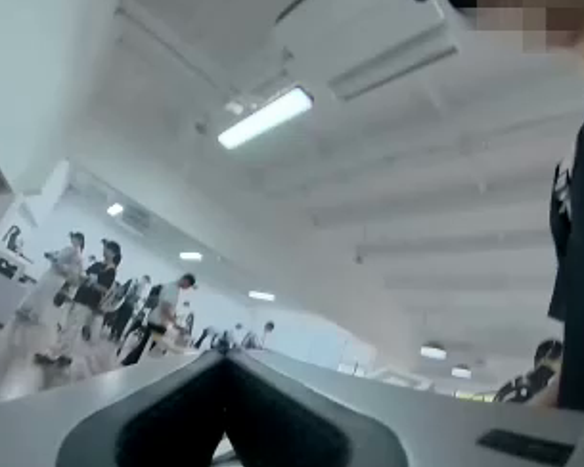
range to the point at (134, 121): 3.11 m.
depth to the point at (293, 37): 1.69 m.
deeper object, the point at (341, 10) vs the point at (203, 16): The point at (203, 16).
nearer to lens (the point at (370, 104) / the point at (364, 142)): The point at (370, 104).
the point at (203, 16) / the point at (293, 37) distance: 0.89 m.
